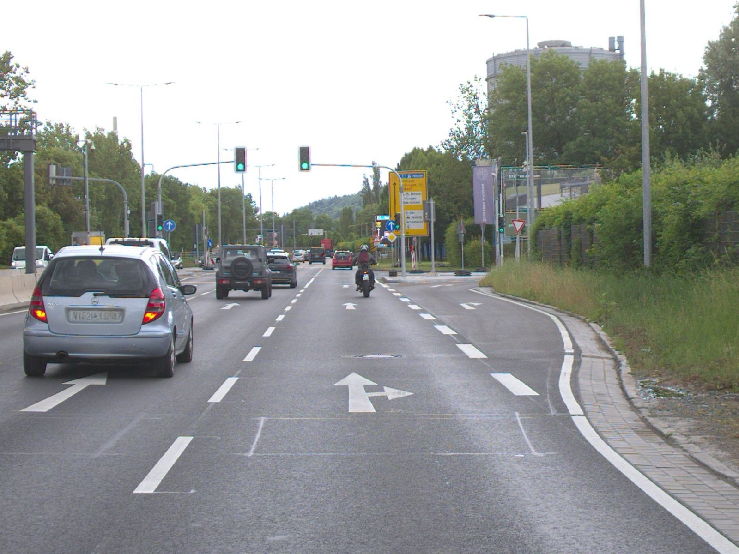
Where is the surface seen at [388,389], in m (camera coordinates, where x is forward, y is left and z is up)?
(17.41, -0.21, -1.23)

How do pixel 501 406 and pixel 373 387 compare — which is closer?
pixel 501 406

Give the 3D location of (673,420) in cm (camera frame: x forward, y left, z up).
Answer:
(1444, -278, -131)

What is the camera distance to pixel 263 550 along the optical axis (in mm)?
8042

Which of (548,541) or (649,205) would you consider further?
(649,205)

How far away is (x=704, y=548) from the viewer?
8088 mm

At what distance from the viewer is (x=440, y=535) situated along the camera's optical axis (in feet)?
28.0

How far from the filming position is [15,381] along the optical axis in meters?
18.2

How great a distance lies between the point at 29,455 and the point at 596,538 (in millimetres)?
5117

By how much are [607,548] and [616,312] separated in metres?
25.3

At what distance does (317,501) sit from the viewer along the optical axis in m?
9.66

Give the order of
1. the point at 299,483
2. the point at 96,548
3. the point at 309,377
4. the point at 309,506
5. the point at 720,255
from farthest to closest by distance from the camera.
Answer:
the point at 720,255
the point at 309,377
the point at 299,483
the point at 309,506
the point at 96,548

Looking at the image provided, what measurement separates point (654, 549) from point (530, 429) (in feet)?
19.0

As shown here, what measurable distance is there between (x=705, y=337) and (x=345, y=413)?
9814mm

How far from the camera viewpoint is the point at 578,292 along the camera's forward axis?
41812 mm

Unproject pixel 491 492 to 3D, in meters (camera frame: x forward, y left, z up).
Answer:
(10.02, -0.77, -1.36)

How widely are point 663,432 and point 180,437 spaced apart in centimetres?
417

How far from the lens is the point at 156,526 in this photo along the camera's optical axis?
28.6 feet

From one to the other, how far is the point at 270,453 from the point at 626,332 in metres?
17.2

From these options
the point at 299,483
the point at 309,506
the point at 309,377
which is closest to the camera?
the point at 309,506

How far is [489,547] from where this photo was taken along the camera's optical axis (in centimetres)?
815

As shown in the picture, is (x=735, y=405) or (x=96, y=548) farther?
(x=735, y=405)

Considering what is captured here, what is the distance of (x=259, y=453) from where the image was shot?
12002 mm
